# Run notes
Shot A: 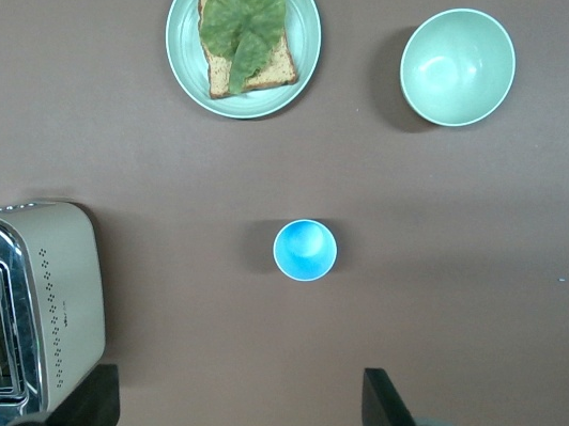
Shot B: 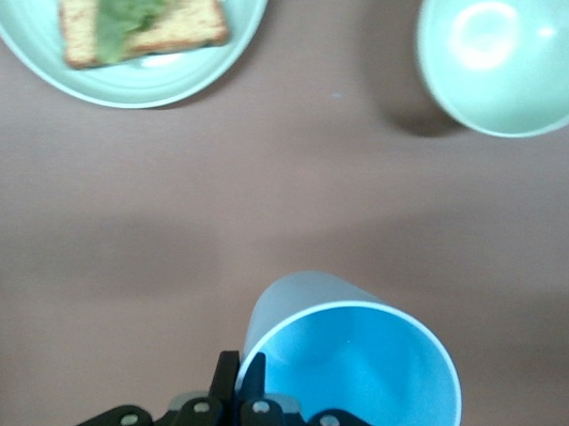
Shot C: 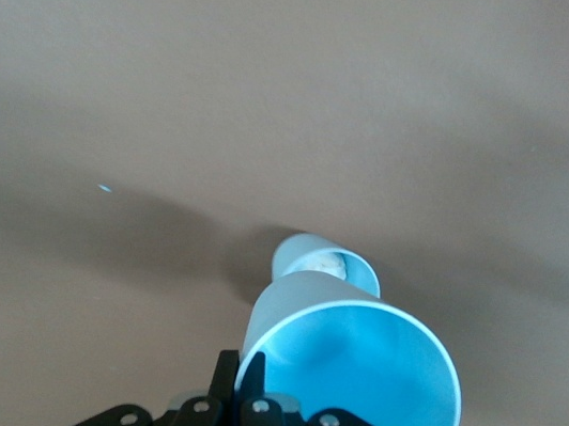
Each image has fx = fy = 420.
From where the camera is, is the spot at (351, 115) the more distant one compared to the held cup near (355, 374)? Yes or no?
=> Yes
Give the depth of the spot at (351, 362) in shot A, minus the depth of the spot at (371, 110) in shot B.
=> 27.9 centimeters
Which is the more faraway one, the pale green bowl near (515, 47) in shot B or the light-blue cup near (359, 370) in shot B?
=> The pale green bowl
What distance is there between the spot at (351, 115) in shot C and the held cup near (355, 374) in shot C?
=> 22.0 centimeters
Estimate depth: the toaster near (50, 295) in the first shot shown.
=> 45.1 centimeters
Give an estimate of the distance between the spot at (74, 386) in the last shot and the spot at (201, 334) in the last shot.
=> 12.2 centimeters
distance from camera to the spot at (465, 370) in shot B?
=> 38.8 centimeters
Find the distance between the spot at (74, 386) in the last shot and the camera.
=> 35.5 centimeters
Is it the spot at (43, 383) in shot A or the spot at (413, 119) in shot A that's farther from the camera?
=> The spot at (413, 119) in shot A
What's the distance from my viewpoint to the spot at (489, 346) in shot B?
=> 38.3 centimeters
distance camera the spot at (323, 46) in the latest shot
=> 33.4 centimeters
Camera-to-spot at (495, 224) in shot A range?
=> 58.9 centimeters
